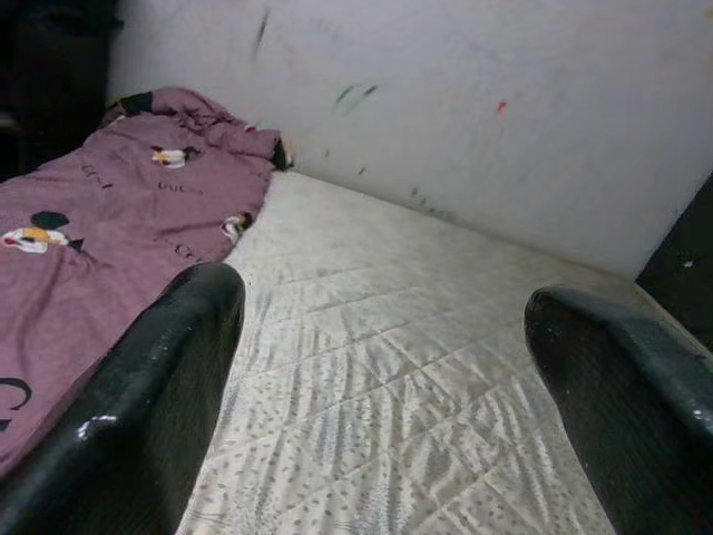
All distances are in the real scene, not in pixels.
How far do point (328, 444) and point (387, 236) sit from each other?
2.333 feet

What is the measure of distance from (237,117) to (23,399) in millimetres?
1065

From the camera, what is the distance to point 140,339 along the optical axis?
0.067 metres

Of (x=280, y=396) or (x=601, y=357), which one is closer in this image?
(x=601, y=357)

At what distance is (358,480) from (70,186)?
0.757 metres

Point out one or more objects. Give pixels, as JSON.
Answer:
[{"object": "white wall", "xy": [469, 100]}]

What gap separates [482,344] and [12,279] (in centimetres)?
78.4

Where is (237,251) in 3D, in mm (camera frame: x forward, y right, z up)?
(897, -242, 27)

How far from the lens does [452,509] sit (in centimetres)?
54.5

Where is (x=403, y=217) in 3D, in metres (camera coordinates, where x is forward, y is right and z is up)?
(1.375, 0.134, 0.143)

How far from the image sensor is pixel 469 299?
1.051m

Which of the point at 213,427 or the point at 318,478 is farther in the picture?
the point at 318,478

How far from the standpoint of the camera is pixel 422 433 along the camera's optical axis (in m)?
0.638

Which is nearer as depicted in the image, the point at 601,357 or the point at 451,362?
the point at 601,357

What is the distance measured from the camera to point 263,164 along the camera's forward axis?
1254mm

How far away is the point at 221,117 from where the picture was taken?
4.303 feet

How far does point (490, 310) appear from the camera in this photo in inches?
40.75

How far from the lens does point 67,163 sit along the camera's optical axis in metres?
0.929
